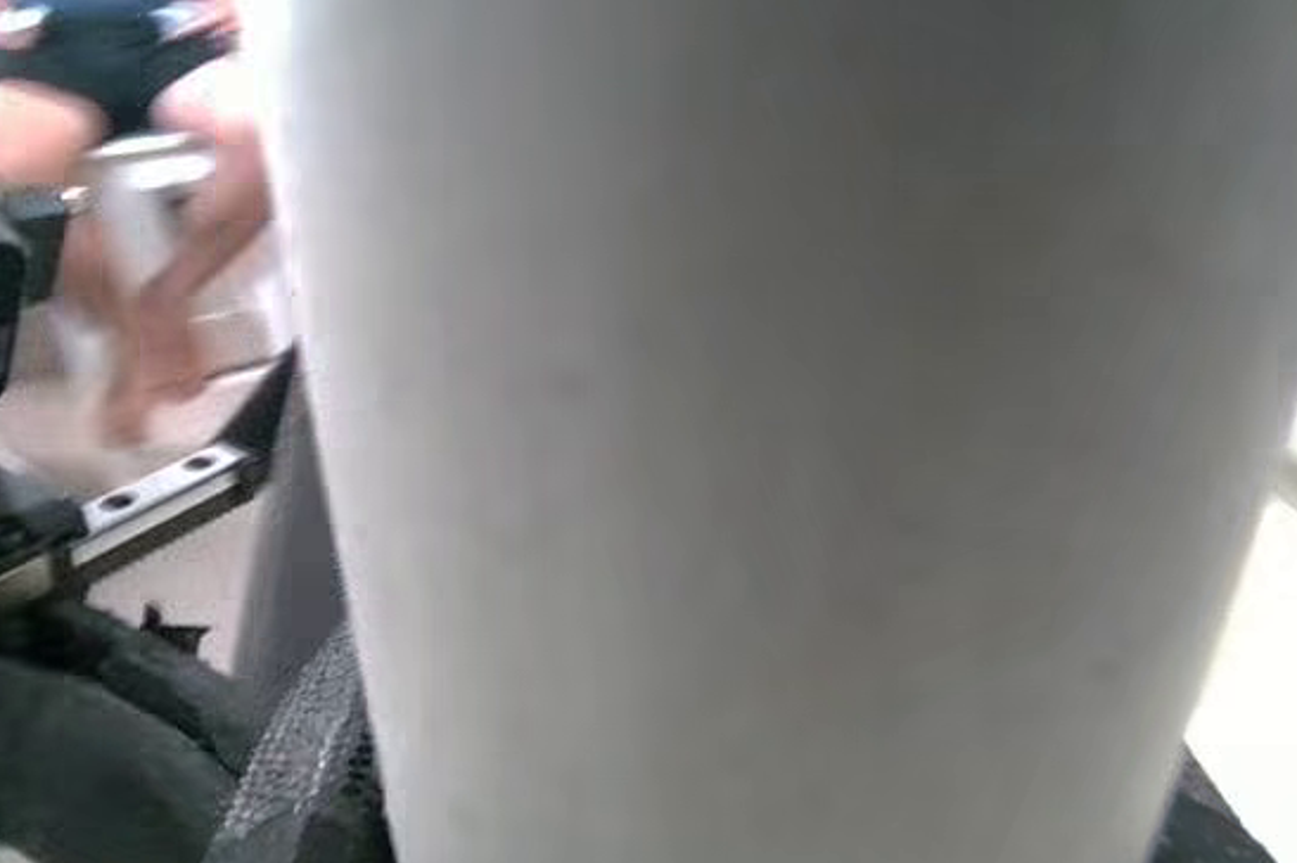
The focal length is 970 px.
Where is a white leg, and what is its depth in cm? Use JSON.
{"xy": [786, 411], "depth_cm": 4.6}
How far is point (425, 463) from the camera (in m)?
0.05
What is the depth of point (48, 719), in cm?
13.5
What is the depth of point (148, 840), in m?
0.13
